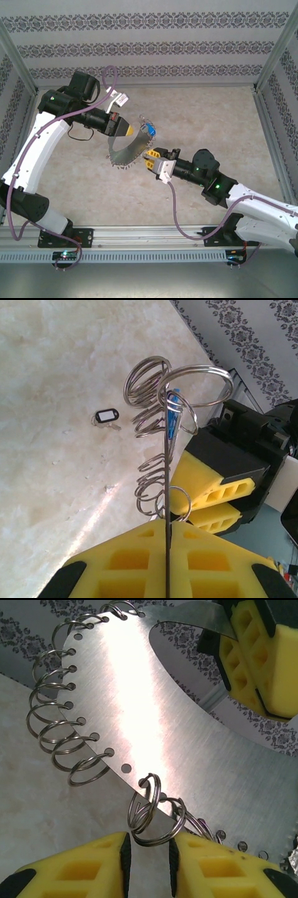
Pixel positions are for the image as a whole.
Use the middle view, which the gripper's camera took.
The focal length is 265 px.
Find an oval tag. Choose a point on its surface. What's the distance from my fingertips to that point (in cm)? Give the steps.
Where the fingertips would meet: pixel (169, 535), depth ≈ 9.4 cm
Oval tag: pixel (106, 417), depth ≈ 46.4 cm
Ahead = object depth - fingertip depth = 46.4 - 9.4 = 37.0 cm
Right of the fingertips ≈ -10.8 cm
Down from the fingertips ≈ -7.3 cm
Total distance = √(ahead² + right² + down²) = √(37.0² + (-10.8)² + (-7.3)²) = 39.2 cm
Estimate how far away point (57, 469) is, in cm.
39.4
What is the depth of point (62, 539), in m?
0.379
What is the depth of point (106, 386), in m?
0.481
